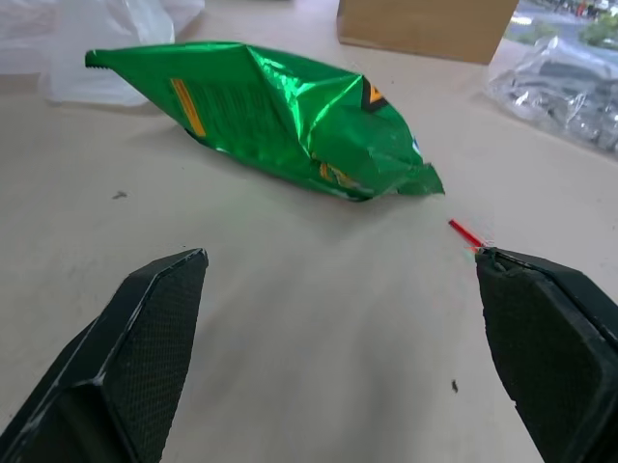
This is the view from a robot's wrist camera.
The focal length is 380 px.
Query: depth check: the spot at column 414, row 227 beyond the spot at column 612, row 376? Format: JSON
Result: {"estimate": true}
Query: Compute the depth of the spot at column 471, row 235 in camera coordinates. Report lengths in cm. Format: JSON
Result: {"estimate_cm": 22.0}
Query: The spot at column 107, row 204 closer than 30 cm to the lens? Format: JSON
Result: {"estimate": true}
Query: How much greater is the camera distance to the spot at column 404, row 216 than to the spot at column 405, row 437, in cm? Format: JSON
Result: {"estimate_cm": 10.0}
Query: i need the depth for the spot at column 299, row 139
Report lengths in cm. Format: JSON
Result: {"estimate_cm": 19.8}
